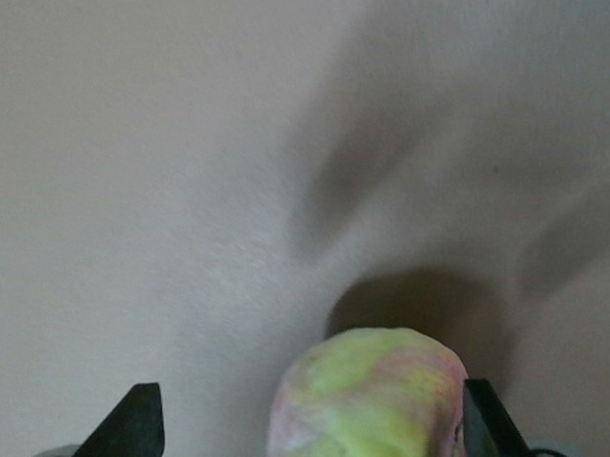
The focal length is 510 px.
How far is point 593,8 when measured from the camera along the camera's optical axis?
0.451 feet

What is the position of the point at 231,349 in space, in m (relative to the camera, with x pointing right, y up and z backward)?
(-0.031, -0.052, -0.227)

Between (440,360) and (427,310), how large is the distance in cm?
3.2

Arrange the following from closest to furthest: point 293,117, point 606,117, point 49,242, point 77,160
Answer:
point 606,117
point 293,117
point 77,160
point 49,242

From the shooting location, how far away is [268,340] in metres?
0.22

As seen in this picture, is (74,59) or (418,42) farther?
(74,59)

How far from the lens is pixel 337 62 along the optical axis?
166mm

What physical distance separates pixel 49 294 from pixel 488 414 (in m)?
0.20

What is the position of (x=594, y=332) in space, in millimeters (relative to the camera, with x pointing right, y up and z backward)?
(103, -37, -174)

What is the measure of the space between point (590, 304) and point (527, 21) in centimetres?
9.8

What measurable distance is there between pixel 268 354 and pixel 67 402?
0.12 metres

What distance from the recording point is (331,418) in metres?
0.15

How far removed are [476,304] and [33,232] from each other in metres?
0.19

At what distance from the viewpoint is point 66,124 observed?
0.681 ft

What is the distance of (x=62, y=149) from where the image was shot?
213 millimetres

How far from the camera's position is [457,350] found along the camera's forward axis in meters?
0.19

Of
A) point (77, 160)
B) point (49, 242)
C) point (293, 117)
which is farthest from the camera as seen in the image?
point (49, 242)

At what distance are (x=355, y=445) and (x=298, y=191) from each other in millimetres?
88

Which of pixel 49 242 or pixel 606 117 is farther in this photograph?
pixel 49 242

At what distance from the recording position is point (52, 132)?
21.1 cm

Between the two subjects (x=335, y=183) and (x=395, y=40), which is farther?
(x=335, y=183)

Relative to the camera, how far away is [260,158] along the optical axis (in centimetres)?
18.8

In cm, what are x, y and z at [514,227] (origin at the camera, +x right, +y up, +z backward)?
(7.1, 0.0, -16.9)
